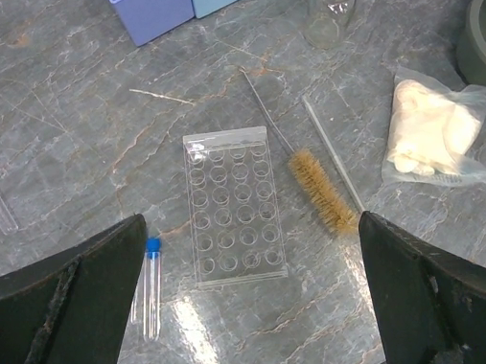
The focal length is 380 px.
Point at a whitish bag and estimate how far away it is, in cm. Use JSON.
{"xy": [437, 122], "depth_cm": 35.2}
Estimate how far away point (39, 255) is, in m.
0.337
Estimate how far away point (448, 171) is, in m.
0.347
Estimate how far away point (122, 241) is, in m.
0.123
